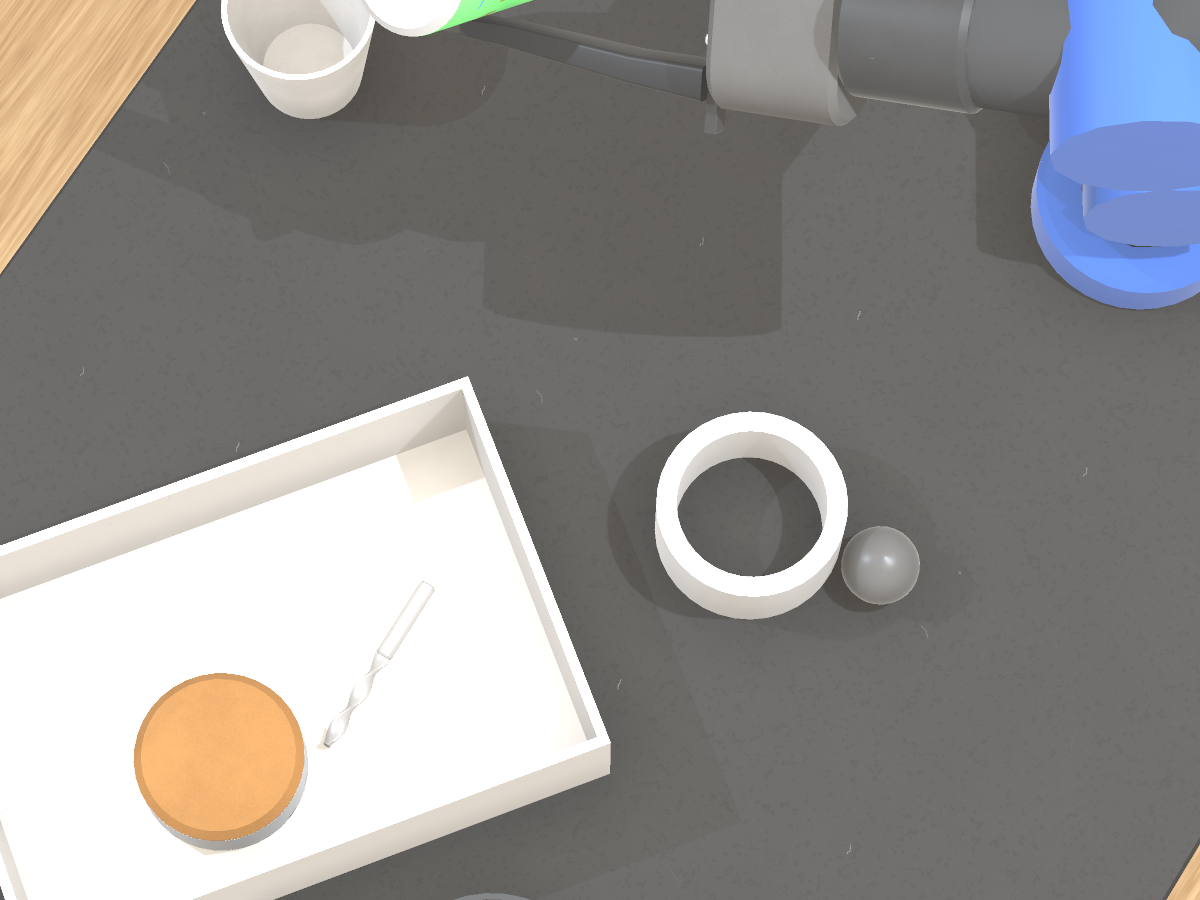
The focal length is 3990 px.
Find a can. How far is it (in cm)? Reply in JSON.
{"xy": [221, 761], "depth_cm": 197.9}
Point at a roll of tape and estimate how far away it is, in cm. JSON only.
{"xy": [766, 445], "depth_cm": 203.8}
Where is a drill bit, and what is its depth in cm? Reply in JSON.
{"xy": [381, 658], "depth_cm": 202.3}
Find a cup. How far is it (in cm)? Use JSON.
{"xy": [301, 50], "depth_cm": 212.0}
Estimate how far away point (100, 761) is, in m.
2.01
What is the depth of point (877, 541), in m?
2.01
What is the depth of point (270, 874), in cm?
193.6
